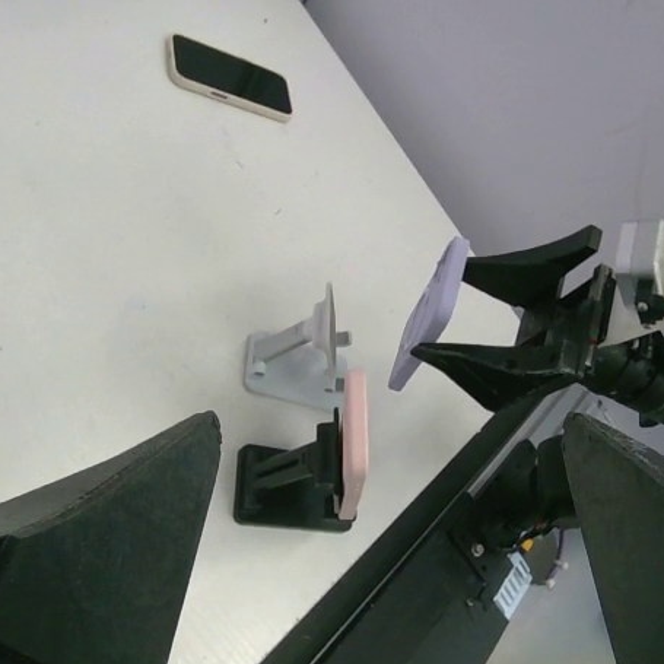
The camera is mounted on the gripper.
### What forward distance along the tool axis separates the fingertips from the lavender phone? Answer in a sentence.
Measured along the approach axis, the fingertips are short of the lavender phone by 19.2 cm.

### can u tell if the lavender phone is left or right of gripper
Answer in a sentence.
To bring the tool in line with the lavender phone, nudge it right.

